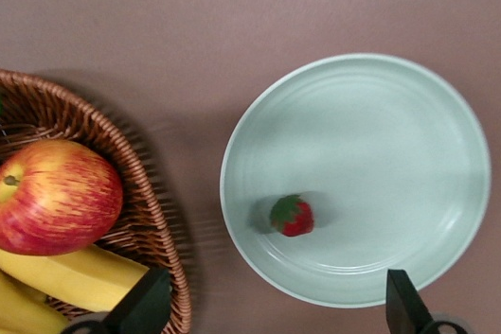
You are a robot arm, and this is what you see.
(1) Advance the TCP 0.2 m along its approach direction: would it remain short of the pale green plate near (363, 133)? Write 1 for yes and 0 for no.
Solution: 0
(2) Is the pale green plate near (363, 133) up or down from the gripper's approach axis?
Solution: Up
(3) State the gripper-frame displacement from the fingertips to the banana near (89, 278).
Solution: 0.138 m to the left, then 0.043 m down, then 0.085 m forward
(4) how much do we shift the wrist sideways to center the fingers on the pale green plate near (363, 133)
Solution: 0.057 m to the right
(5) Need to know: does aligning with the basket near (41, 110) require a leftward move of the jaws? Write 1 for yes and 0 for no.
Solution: 1
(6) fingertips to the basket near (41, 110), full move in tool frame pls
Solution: 0.172 m to the left, then 0.074 m up, then 0.096 m forward
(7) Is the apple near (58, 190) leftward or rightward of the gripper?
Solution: Left
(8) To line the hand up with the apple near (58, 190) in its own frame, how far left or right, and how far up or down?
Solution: 0.132 m to the left, then 0.028 m up
